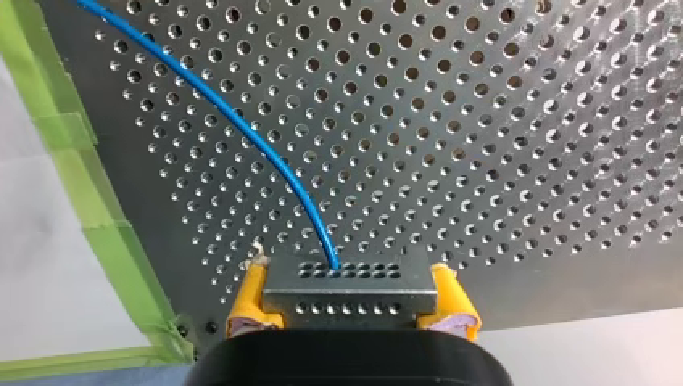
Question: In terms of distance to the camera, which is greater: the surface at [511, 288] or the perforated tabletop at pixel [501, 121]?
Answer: The surface at [511, 288]

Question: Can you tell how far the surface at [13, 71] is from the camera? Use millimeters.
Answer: 335 mm

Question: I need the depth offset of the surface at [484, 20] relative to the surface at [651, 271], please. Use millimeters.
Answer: -67 mm

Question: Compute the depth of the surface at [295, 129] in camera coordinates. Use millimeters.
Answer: 332 mm

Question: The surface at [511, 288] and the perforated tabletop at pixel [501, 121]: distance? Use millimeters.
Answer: 136 mm

